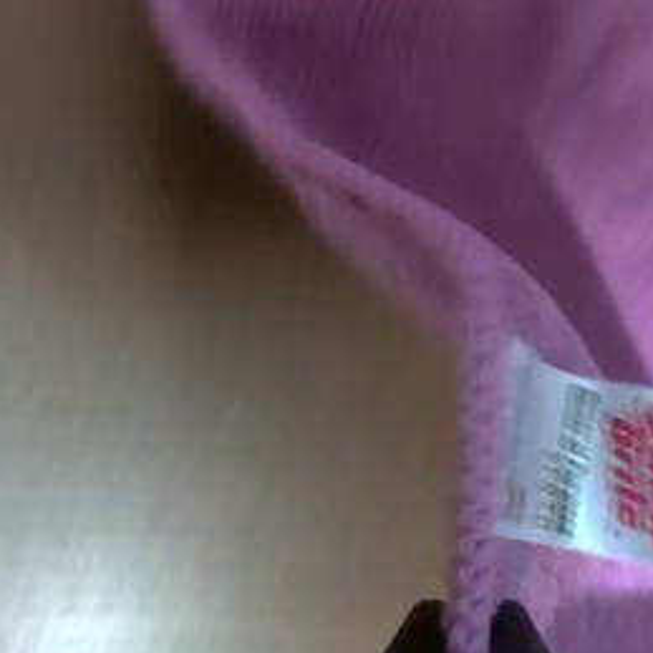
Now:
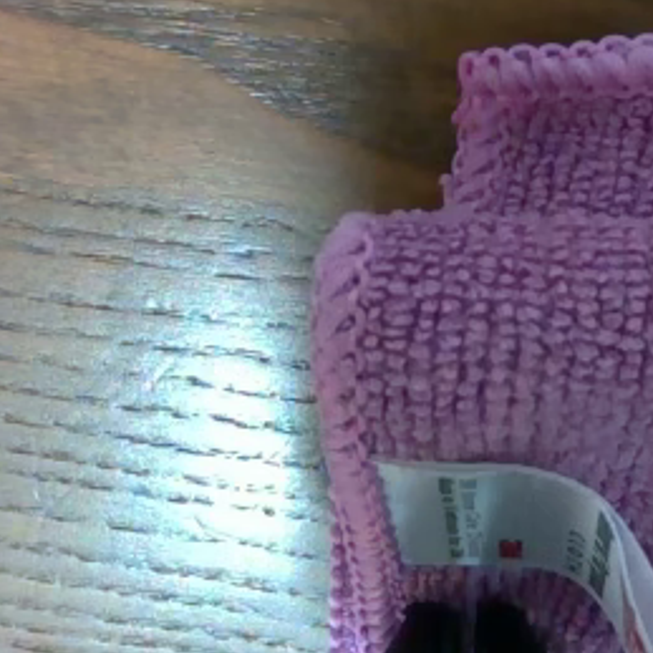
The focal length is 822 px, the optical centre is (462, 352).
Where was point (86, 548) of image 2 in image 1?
out of view
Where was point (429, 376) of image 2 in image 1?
moved
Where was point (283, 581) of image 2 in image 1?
out of view
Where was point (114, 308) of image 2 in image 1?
out of view
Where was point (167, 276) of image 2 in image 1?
out of view
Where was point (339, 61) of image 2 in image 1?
out of view
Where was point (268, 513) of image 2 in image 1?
out of view
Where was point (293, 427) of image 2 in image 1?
out of view
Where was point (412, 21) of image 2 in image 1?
out of view
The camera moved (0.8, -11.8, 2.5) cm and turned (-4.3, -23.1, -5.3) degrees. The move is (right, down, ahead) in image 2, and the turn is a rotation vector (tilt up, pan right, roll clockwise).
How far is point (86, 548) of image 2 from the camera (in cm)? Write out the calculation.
Same point in image 1: out of view, so can't triangulate
Depth by eye ≈ 9.6 cm
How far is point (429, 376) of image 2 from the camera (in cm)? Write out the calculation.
Same point in image 1: it moved, so can't triangulate
Depth by eye ≈ 6.9 cm
